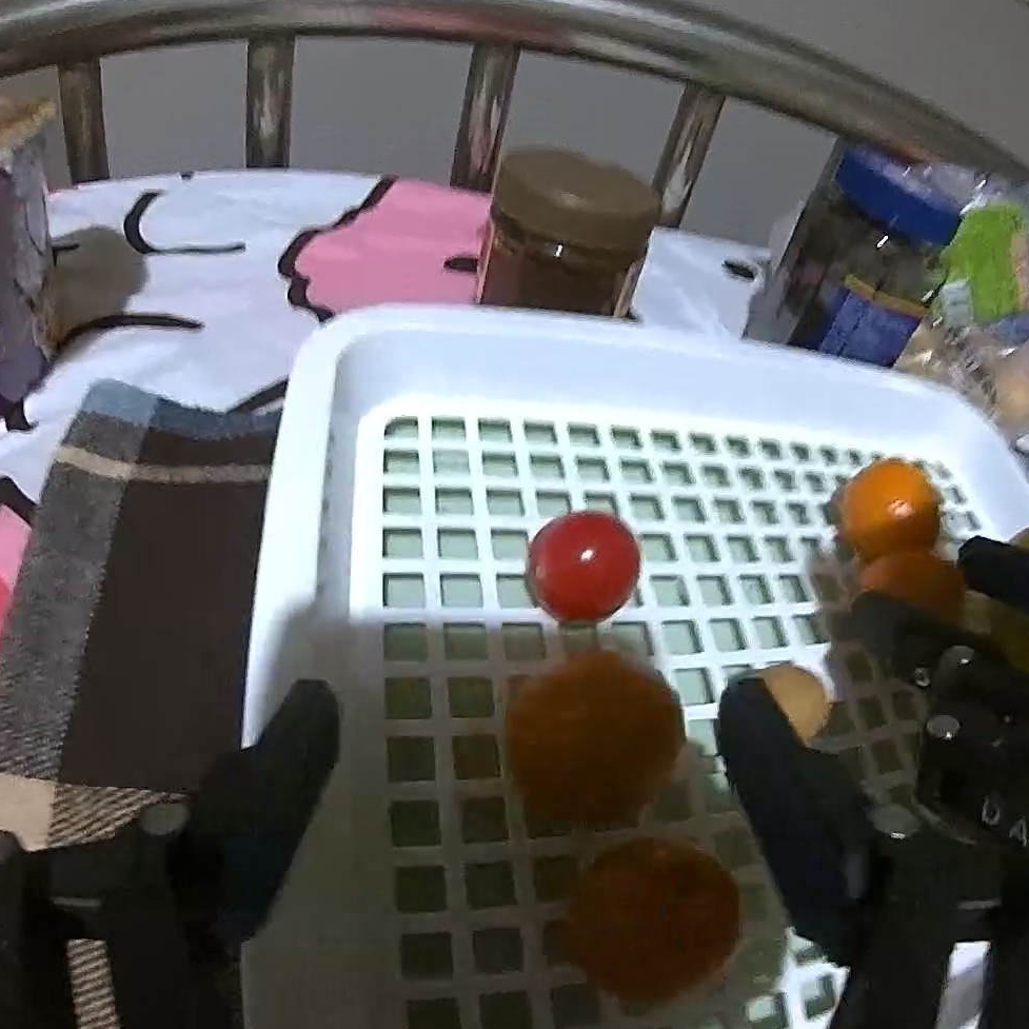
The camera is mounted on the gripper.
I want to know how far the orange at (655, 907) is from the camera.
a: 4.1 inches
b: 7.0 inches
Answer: a
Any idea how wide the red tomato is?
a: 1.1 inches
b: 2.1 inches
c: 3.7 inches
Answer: a
